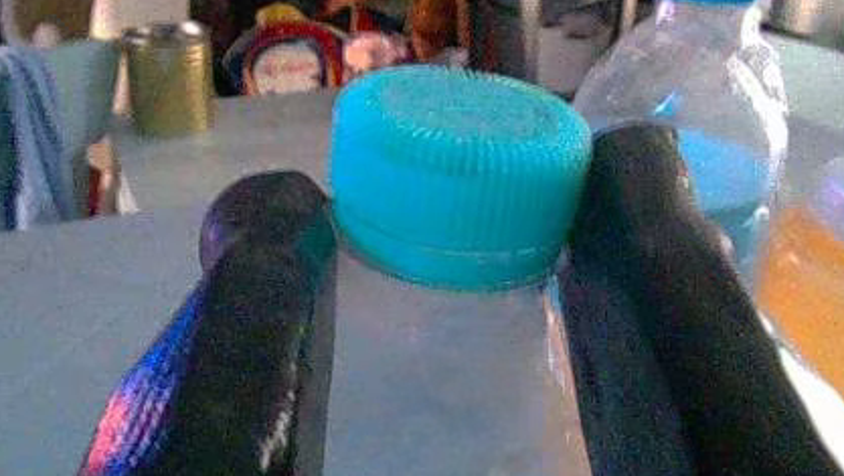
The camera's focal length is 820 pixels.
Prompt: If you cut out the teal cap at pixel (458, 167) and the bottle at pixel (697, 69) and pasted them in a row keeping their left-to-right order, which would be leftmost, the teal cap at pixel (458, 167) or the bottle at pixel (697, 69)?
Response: the teal cap

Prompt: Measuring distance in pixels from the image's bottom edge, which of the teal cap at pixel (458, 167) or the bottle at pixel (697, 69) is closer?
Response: the teal cap

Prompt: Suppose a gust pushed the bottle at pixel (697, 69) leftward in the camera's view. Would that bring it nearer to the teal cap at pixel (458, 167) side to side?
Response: yes

